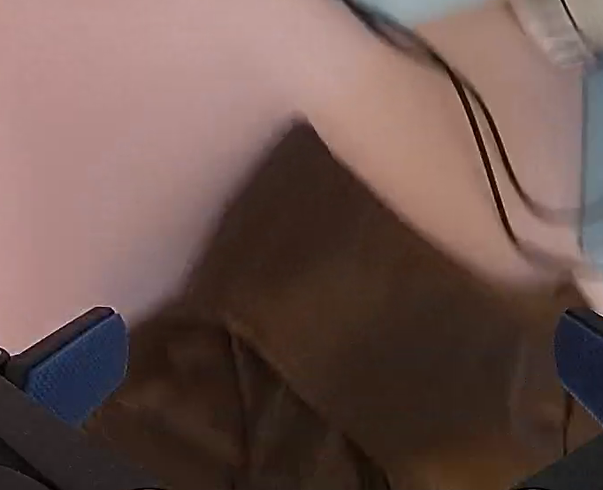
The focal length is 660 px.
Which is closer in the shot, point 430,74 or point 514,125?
point 430,74

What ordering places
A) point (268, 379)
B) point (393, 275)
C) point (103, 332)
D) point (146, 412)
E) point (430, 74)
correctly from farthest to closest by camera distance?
1. point (430, 74)
2. point (393, 275)
3. point (268, 379)
4. point (146, 412)
5. point (103, 332)

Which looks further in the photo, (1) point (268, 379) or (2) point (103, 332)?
(1) point (268, 379)

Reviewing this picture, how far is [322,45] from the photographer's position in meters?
0.299

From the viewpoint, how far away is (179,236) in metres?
0.233

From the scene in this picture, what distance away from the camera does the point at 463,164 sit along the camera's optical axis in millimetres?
366

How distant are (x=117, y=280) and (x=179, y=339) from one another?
30mm

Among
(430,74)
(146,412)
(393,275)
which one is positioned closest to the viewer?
(146,412)

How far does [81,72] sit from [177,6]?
0.176 ft

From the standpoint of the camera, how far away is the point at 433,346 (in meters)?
0.324

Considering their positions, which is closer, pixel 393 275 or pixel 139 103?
pixel 139 103

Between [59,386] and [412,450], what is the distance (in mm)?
229

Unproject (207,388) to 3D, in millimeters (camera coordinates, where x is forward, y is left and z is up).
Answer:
(231, 34, -52)

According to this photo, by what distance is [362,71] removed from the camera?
0.316 m

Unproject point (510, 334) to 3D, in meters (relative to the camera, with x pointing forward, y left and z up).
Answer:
(0.375, -0.122, -0.055)

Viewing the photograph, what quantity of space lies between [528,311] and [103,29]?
11.80 inches

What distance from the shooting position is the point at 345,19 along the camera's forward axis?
0.312 m

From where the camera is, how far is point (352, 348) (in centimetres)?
28.4

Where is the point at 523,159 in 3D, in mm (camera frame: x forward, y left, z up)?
(419, -147, 55)

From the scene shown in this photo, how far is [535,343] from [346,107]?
7.85 inches

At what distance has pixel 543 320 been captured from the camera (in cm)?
40.6

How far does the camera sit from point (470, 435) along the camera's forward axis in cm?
33.4
